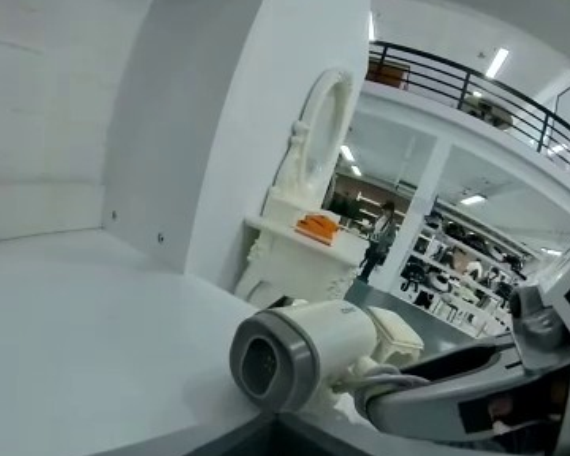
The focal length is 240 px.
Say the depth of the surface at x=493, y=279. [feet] 10.2 feet.
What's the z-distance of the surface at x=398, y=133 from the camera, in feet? 11.8 feet.
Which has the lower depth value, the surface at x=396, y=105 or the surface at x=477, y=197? The surface at x=396, y=105.
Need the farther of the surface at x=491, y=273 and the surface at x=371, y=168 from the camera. The surface at x=371, y=168.
